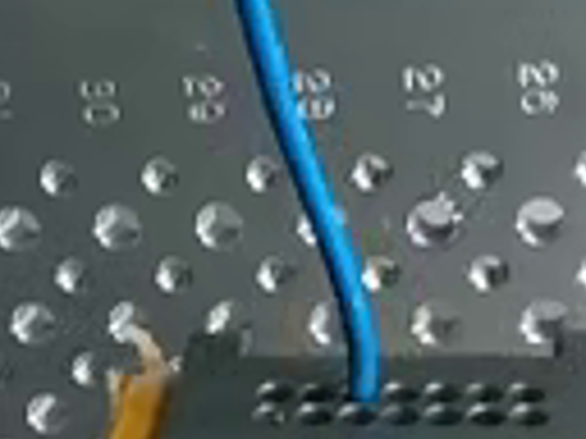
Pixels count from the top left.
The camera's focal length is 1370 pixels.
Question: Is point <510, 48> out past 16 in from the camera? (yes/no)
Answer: No

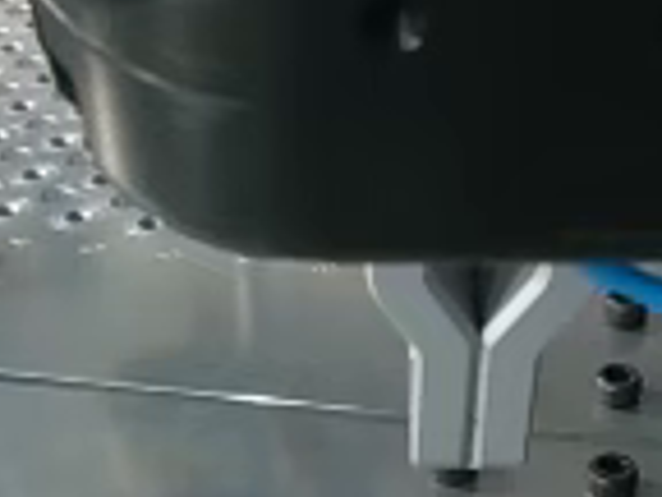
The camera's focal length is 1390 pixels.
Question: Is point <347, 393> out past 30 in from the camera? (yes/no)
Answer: No

